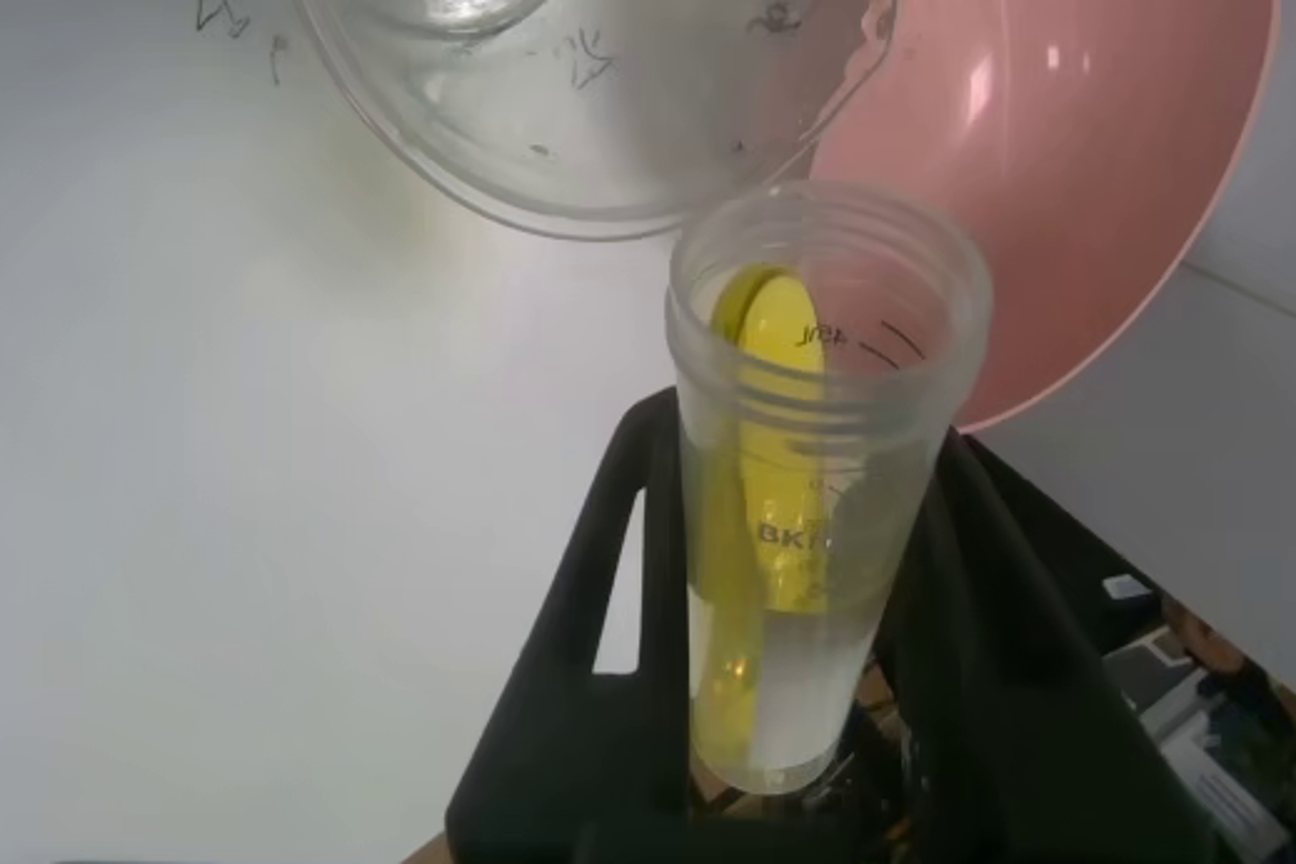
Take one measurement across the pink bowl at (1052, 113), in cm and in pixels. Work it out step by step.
Real size ≈ 10.8 cm
Opposite edges: (883, 73), (1183, 252)
Size in the image = √((1183 - 883)² + (252 - 73)²) = 349 px
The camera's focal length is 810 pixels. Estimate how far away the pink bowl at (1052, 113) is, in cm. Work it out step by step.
Depth = focal length · real size / size in the image = 810 · 10.8 / 349 = 25.1 cm
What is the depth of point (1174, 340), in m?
0.430
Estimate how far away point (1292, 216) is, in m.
0.322
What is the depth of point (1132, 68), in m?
0.238
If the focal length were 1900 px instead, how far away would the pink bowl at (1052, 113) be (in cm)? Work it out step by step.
Depth = focal length · real size / size in the image = 1900 · 10.8 / 349 = 58.8 cm
